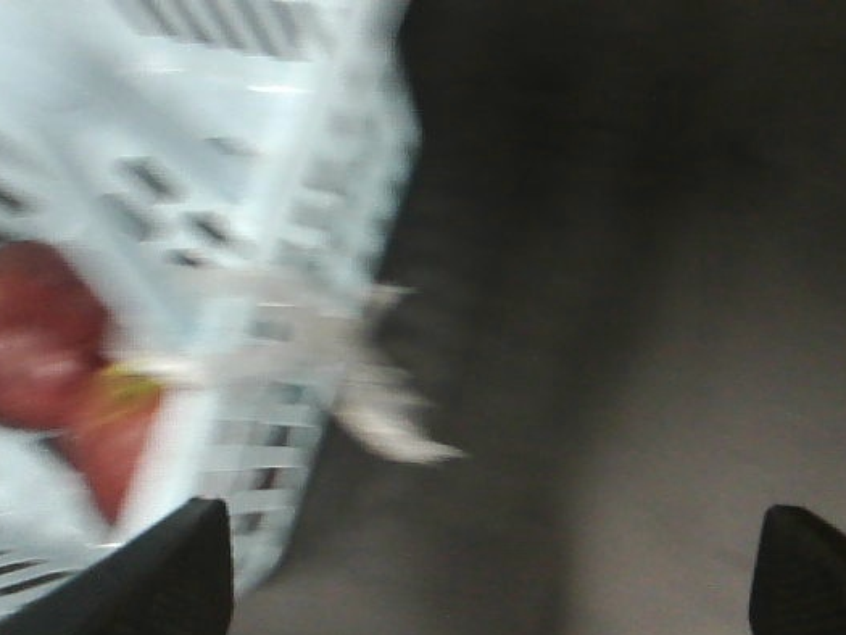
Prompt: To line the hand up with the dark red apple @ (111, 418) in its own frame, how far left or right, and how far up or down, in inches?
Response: The in-plane displacement from the gripper axis to the dark red apple @ (111, 418) amounts to 6 inches to the left and 2 inches down.

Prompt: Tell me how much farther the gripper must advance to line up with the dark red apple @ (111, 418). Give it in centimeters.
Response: 16 centimeters from the fingertips.

